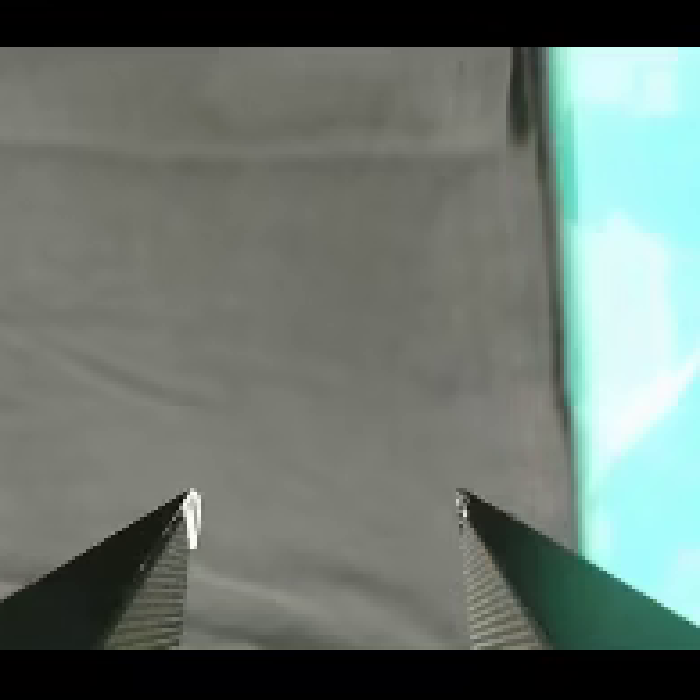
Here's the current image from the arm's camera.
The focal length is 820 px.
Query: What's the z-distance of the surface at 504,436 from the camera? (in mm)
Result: 277
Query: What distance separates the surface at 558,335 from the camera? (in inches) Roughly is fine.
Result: 10
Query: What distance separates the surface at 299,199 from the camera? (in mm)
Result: 270
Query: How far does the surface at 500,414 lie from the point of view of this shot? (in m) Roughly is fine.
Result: 0.27
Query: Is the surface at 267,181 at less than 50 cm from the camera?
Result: yep
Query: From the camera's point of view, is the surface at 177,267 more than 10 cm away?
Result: yep
